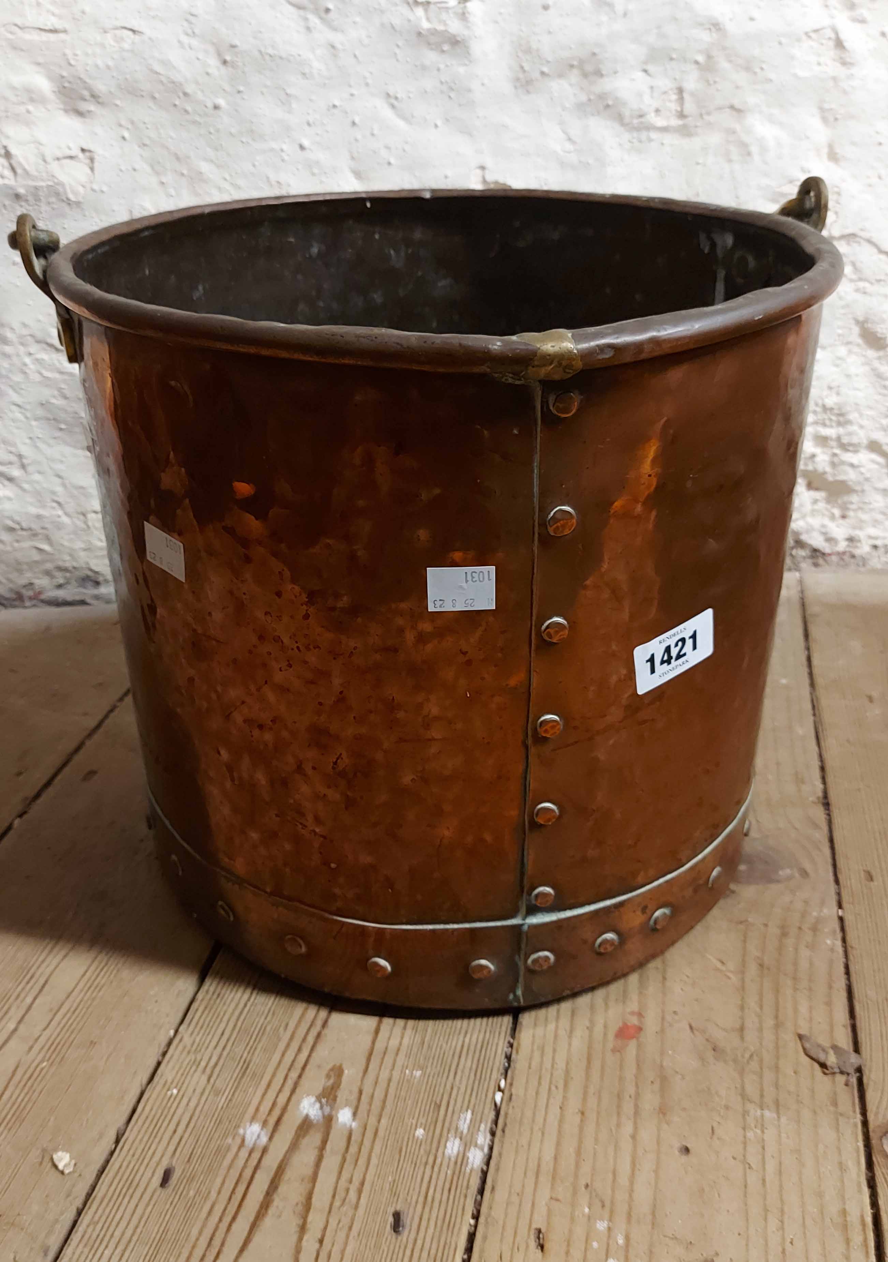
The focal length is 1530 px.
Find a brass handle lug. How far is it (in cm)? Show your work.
Position in the image: (37, 271)
Edge pixels: (20, 215), (77, 362)
Size in the image = sqrt((77 - 20)^2 + (362 - 215)^2) = 158 px
Real size: about 7.5 cm
Depth = focal length * real size / size in the image = 1530 * 7.5 / 158 = 72.6 cm
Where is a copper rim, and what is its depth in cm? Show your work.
Position in the image: (457, 347)
Edge pixels: (66, 303), (836, 284)
Size in the image = sqrt((836 - 66)^2 + (303 - 284)^2) = 770 px
Real size: about 30.1 cm
Depth = focal length * real size / size in the image = 1530 * 30.1 / 770 = 59.8 cm
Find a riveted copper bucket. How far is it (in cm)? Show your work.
Position in the image: (388, 534)
Edge pixels: (439, 193), (464, 1007)
Size in the image = sqrt((464 - 439)^2 + (1007 - 193)^2) = 814 px
Real size: about 36.0 cm
Depth = focal length * real size / size in the image = 1530 * 36.0 / 814 = 67.7 cm
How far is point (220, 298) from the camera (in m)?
0.863
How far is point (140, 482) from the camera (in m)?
0.672
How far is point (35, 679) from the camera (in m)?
1.039
